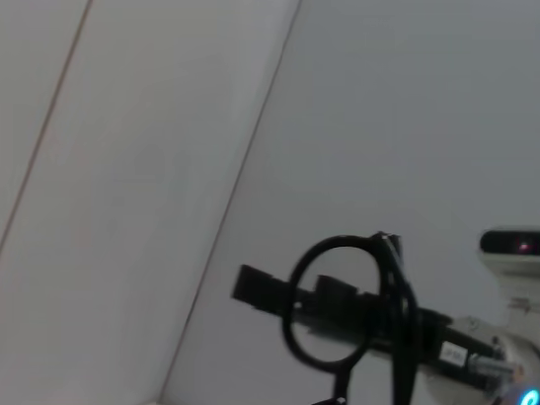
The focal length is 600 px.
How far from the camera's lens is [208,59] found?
0.638 m

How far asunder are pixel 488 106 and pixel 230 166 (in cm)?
32.5

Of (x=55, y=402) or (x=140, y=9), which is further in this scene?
(x=55, y=402)

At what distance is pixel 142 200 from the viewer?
60.7 centimetres

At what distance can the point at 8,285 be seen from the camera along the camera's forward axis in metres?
0.466

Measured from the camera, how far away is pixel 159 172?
61.9cm

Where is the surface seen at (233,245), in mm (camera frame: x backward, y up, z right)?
(-807, -58, -49)

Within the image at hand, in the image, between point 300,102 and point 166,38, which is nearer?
point 166,38

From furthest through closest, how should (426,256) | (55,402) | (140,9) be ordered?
(426,256)
(55,402)
(140,9)

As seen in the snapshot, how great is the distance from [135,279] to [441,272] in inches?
14.11

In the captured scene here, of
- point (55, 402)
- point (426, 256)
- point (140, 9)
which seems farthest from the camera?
point (426, 256)

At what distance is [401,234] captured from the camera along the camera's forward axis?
0.740 metres

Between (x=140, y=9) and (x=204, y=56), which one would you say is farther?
(x=204, y=56)

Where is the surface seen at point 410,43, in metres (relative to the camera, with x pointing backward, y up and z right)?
(-0.758, 0.198, 0.175)

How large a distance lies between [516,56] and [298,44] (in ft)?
0.885

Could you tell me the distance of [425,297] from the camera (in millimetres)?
725

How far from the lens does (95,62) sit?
18.66 inches

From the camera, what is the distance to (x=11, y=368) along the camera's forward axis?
503 millimetres

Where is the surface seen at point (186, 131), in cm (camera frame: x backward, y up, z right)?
(-64.4, 7.5, -8.9)

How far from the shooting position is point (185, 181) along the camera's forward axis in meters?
0.679

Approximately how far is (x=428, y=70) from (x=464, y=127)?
0.084 metres

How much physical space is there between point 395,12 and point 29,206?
1.706ft

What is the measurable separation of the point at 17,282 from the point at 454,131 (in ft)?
1.691
